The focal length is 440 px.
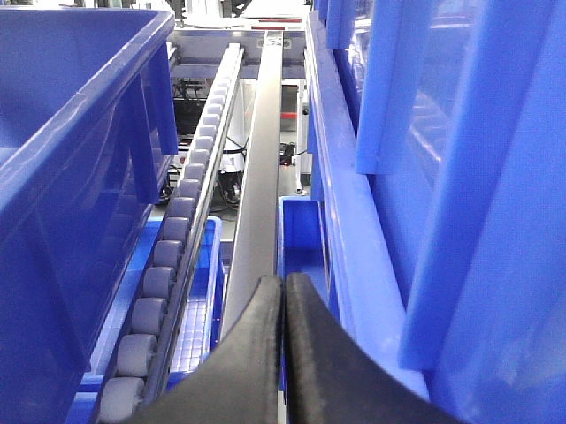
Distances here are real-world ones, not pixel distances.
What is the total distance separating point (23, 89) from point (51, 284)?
0.355m

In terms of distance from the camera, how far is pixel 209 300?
3.199ft

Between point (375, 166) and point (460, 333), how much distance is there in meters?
0.113

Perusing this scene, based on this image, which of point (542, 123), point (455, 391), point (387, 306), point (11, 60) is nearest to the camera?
point (542, 123)

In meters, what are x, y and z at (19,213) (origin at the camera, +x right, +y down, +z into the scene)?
(-0.116, 0.007, 0.194)

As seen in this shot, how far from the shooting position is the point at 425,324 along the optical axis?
105 mm

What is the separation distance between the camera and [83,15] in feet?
1.517

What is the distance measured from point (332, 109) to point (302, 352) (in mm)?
223

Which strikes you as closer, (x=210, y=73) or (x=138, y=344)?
(x=138, y=344)

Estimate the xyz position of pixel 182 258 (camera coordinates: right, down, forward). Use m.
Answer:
(-0.094, 0.057, 0.413)

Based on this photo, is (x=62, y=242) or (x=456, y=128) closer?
(x=456, y=128)

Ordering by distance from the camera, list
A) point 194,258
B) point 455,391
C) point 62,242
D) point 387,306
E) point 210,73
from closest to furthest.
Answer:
point 455,391 < point 387,306 < point 62,242 < point 194,258 < point 210,73

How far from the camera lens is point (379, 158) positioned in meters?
0.197

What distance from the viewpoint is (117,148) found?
352mm

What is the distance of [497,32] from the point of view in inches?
2.80

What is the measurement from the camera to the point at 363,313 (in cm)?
13.5

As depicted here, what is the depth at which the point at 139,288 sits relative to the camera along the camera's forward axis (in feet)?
1.269

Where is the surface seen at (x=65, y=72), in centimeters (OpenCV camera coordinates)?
(-24.3, -14.0, 49.4)

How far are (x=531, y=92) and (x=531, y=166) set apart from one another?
0.012 meters

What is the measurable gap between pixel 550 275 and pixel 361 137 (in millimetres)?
118

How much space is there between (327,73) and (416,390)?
0.275 metres

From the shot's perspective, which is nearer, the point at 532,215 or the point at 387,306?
the point at 532,215

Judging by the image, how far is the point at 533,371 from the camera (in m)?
0.083
